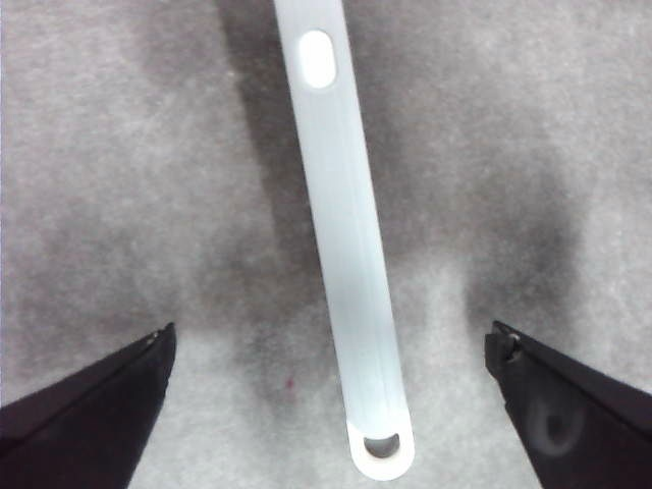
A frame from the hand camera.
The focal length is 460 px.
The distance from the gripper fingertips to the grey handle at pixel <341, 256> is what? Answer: roughly 2.6 centimeters
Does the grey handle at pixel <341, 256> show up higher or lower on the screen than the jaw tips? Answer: higher
